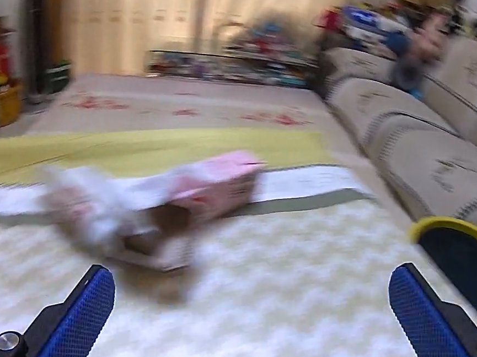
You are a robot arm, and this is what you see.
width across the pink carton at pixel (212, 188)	0.062 metres
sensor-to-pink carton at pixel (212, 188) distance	0.339 metres
